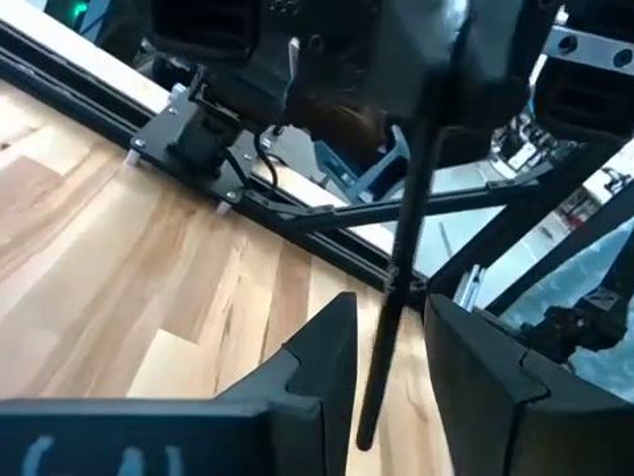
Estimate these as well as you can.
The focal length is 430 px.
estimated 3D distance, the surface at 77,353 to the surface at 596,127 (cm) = 32.8
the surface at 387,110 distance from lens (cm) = 9.3
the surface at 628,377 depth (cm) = 188.3
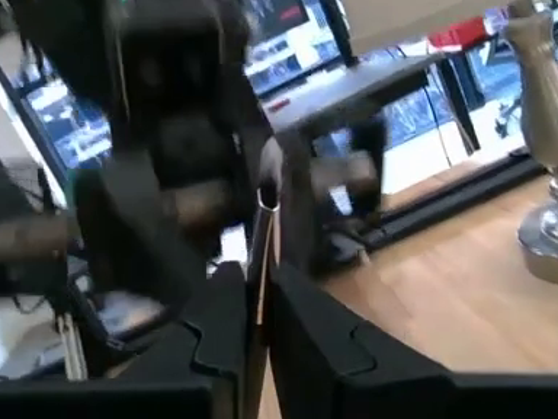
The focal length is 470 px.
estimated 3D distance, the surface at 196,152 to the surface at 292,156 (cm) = 4.2
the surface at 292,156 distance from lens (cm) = 18.5
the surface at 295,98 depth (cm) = 138.5
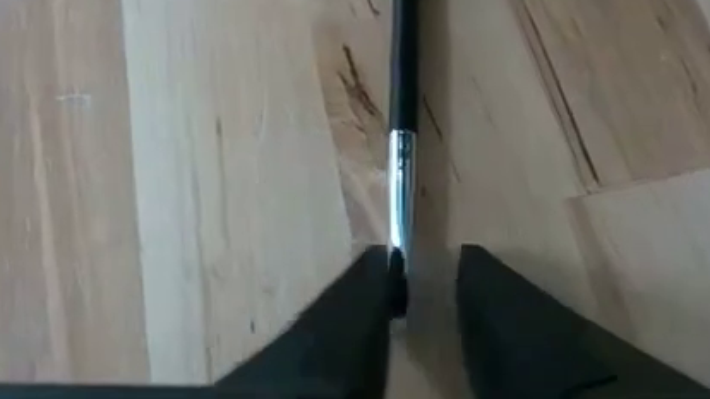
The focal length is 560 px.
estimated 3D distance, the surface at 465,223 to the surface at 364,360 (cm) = 4.1
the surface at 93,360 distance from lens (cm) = 10.1
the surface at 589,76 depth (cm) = 10.3
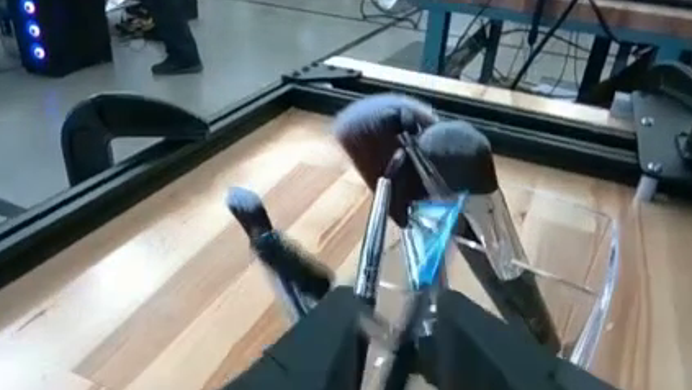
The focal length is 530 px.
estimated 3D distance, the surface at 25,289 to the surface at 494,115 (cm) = 38.7
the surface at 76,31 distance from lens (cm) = 289.1
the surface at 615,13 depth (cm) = 114.7
